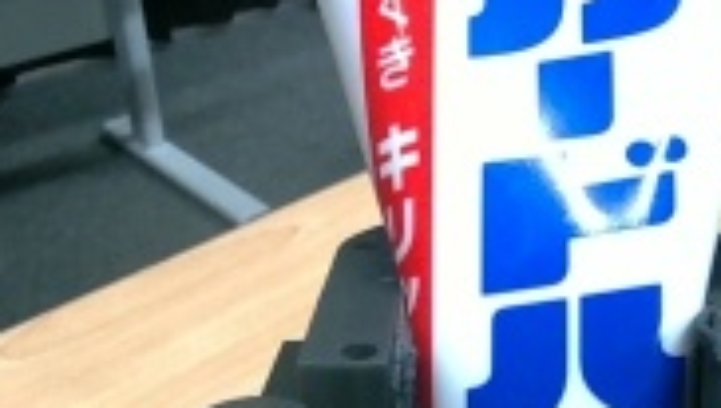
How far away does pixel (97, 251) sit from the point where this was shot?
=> 155.8 centimetres
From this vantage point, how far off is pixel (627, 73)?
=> 8.4 centimetres
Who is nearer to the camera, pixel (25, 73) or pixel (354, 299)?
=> pixel (354, 299)
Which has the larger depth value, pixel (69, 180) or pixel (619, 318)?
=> pixel (69, 180)
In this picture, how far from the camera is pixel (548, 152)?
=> 8.5 centimetres
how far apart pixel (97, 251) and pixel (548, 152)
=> 154.9 centimetres
